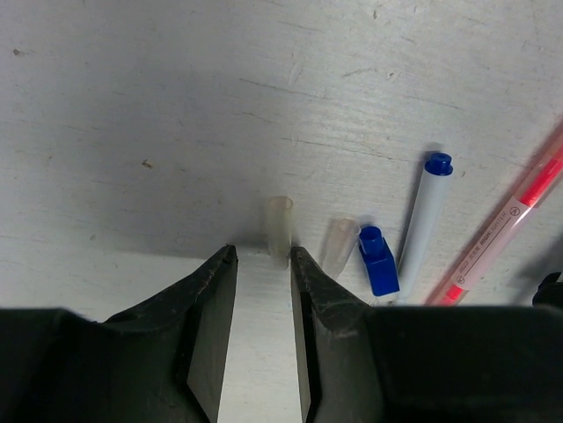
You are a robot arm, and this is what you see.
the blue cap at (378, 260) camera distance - 14 centimeters
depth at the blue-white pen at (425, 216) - 13 centimeters
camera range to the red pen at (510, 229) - 15 centimeters
